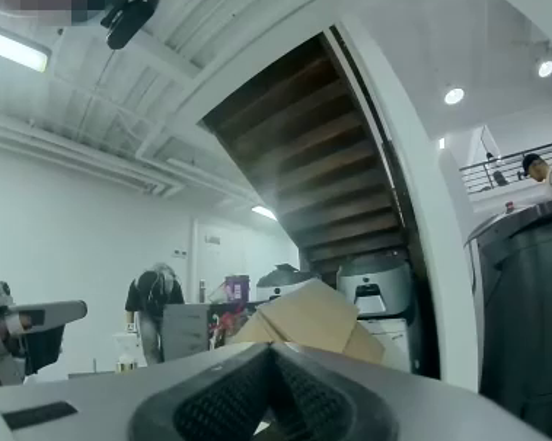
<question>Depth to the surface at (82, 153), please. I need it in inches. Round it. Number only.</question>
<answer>75</answer>
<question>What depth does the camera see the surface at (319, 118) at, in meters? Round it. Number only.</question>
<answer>1.79</answer>
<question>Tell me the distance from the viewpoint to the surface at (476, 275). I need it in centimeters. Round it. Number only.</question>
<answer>74</answer>
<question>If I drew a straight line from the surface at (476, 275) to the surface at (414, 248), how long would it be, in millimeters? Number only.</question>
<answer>1513</answer>
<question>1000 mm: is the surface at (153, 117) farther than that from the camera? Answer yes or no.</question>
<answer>yes</answer>
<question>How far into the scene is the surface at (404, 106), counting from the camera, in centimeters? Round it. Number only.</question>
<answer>75</answer>
